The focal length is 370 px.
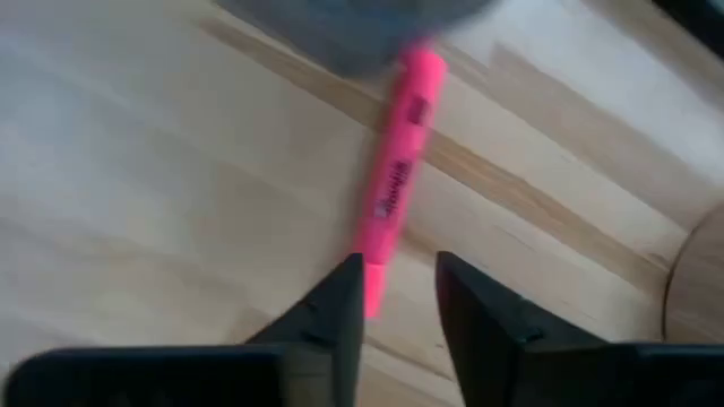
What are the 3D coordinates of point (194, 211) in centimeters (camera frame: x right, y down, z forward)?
(-7.4, 0.3, 15.3)

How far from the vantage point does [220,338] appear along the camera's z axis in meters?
0.158

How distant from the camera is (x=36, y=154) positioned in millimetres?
140

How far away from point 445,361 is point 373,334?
4.1 centimetres

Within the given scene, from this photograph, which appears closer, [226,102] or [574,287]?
[226,102]

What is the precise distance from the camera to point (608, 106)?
197mm

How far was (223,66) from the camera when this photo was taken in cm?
15.3

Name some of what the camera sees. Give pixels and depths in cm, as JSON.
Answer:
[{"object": "pink marker", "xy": [394, 187], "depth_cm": 16.8}]

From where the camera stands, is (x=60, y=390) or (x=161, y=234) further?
(x=161, y=234)

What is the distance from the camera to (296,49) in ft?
0.520

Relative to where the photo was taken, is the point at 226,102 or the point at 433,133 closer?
the point at 226,102

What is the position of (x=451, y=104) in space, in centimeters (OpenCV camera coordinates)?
(4.0, -4.8, 17.7)

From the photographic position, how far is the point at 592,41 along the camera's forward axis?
192mm

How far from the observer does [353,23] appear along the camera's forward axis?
0.162 m

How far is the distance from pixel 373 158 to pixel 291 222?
0.047 metres

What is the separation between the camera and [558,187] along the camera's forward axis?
0.631ft

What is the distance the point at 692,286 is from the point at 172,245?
26.6cm

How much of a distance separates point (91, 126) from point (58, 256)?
5.3cm
